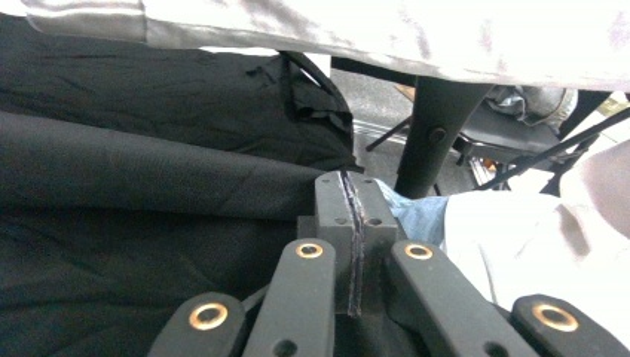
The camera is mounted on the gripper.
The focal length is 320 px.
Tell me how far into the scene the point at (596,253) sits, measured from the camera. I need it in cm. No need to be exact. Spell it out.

twenty-seven centimetres

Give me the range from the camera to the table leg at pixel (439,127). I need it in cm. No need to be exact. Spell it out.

forty-four centimetres

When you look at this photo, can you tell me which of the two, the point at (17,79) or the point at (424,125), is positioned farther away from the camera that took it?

the point at (424,125)

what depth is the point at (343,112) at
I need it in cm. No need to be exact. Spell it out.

twenty-nine centimetres

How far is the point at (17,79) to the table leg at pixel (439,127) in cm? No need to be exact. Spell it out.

forty-four centimetres

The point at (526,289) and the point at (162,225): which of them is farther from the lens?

the point at (526,289)

